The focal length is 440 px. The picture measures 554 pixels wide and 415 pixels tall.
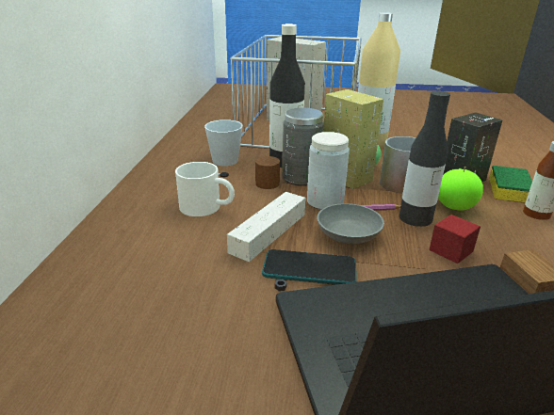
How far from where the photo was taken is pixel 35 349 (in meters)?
0.54

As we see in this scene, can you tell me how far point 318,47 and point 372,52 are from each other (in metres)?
0.19

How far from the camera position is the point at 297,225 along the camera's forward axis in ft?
2.63

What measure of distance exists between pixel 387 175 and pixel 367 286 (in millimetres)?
350

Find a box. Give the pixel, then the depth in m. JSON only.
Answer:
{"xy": [359, 128], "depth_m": 0.869}

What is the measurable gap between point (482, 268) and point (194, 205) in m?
0.49

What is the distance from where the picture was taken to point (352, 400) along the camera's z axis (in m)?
0.35

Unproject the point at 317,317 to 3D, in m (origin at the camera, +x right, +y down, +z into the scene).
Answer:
(0.052, 0.144, 0.579)

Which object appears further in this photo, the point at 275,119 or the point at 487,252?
the point at 275,119

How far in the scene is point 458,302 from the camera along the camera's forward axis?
61.1 cm

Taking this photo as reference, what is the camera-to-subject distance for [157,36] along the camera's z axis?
3.648ft

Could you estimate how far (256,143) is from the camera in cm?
116.2

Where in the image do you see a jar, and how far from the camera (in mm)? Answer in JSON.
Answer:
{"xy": [327, 169], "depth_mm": 805}

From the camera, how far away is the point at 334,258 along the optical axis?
0.70 metres

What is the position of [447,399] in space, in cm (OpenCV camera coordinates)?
(14.8, 16.7, 38.9)

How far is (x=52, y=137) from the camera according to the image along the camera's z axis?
70.1 centimetres

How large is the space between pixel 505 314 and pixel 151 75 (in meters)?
0.99

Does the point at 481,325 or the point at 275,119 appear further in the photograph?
the point at 275,119
